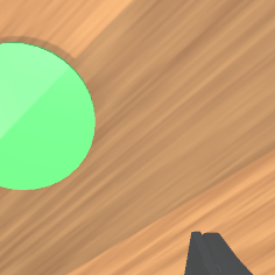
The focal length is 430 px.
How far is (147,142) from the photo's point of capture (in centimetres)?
26.4

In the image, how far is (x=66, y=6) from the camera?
9.02 inches

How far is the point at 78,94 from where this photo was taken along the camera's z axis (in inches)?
9.65

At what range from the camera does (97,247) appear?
293 mm
